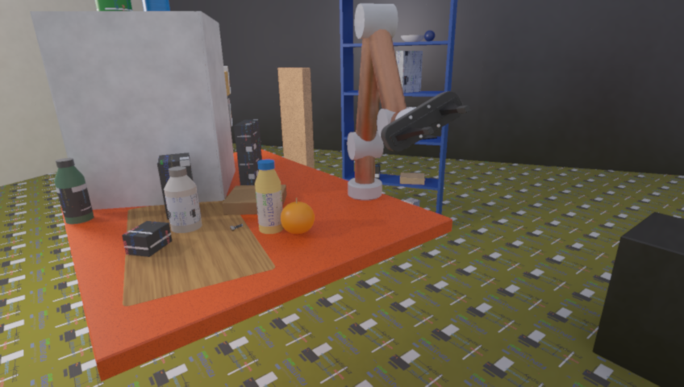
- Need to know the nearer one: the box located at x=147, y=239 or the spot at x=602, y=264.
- The box located at x=147, y=239.
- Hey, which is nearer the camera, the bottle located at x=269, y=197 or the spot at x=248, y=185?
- The bottle located at x=269, y=197.
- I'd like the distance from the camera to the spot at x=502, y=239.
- Approximately 2.18 m.
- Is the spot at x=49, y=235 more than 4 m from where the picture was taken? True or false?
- False.
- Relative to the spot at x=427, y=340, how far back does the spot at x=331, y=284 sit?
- Approximately 0.36 m.
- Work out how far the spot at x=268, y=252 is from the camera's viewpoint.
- Approximately 0.65 m.
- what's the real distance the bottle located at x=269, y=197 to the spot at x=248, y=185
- Approximately 0.26 m.
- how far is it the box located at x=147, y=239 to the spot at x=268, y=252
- Approximately 0.20 m.
